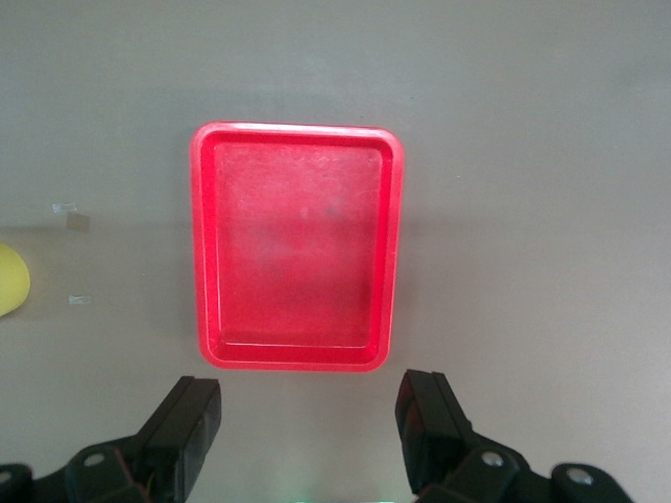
Operator: Distance of pixel (x=393, y=194) from the lens?
Robot: 51.6 cm
Operator: Tell me the distance from the viewpoint to pixel (x=241, y=196).
Robot: 53.9 cm
Operator: How far are pixel (x=225, y=100) and pixel (x=580, y=446) from each other?
Robot: 74.8 cm
Operator: distance camera pixel (x=225, y=100)
Robot: 51.1 cm
Operator: Which is further off, pixel (x=514, y=62) or pixel (x=580, y=446)?
Robot: Pixel (x=580, y=446)
Operator: Could you check if pixel (x=73, y=306) is closer to the camera than 30 cm?
Robot: No
Operator: Let me know the depth of pixel (x=423, y=449).
Robot: 17.2 cm
